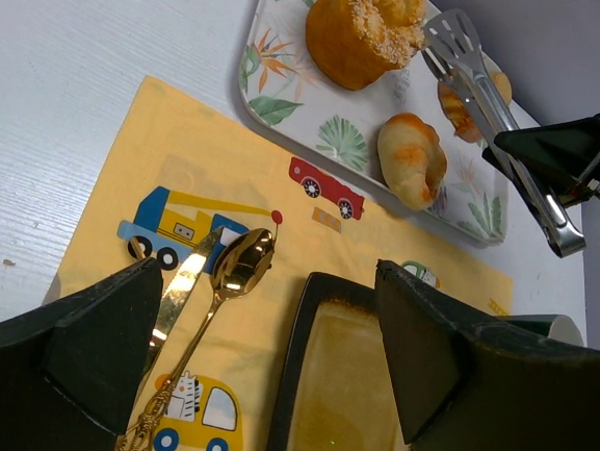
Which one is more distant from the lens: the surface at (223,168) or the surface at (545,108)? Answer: The surface at (545,108)
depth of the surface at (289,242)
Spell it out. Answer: Thirty-eight centimetres
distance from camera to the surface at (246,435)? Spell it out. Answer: Thirty-three centimetres
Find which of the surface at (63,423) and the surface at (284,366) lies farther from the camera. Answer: The surface at (284,366)
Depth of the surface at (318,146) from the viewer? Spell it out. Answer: Forty-two centimetres
